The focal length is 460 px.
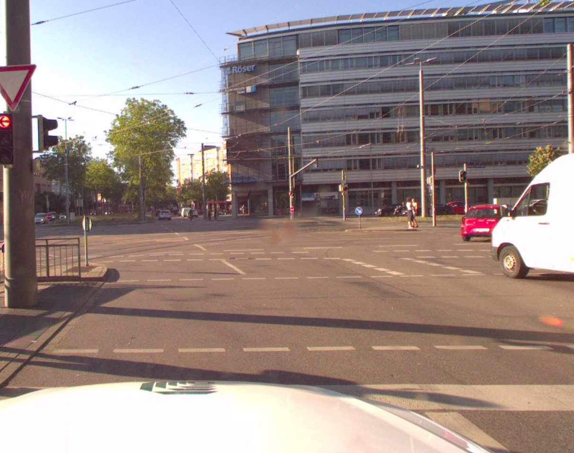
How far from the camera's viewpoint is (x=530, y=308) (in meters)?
7.97

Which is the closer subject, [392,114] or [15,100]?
[15,100]

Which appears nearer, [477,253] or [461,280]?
[461,280]

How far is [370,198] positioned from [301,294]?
2235 inches

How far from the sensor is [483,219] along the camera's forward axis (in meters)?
20.1

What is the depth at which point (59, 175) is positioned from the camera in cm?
6289

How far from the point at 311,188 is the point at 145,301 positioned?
190 feet

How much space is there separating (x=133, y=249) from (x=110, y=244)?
356 cm

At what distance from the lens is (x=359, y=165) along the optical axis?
6277cm

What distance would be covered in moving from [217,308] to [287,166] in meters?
57.5

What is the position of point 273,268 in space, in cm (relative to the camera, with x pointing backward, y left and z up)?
(-1206, 44, -106)

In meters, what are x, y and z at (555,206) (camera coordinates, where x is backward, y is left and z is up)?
(-9.94, -4.71, 0.40)

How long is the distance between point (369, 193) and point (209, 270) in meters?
54.2

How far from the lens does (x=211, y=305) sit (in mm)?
7308

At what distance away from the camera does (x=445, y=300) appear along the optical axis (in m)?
8.36

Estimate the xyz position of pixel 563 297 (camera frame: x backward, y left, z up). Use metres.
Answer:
(-9.14, -4.40, -1.14)

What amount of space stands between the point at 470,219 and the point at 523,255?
9753mm

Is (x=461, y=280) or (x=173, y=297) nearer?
(x=173, y=297)

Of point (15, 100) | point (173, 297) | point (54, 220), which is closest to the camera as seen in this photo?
point (15, 100)

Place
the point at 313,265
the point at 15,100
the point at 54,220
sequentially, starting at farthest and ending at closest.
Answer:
the point at 54,220, the point at 313,265, the point at 15,100

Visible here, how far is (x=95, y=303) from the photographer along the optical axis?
7264 mm

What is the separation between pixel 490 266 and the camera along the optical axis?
511 inches

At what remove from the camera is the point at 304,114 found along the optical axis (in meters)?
62.1
